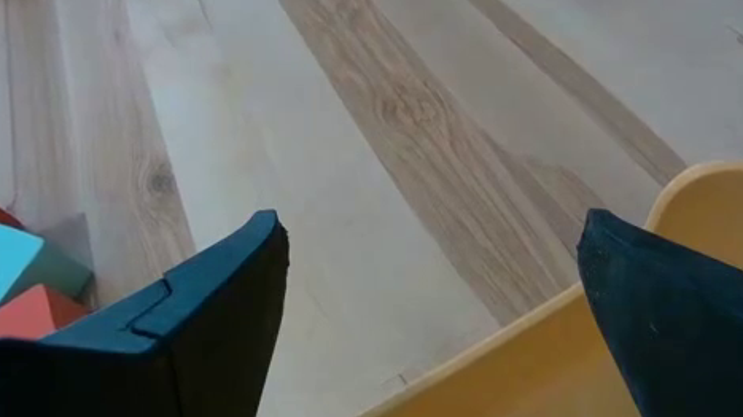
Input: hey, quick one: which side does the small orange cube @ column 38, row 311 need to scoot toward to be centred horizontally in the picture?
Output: right
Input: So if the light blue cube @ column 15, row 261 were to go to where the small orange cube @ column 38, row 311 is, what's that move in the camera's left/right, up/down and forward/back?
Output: 19 millimetres to the right / 14 millimetres down / 14 millimetres back
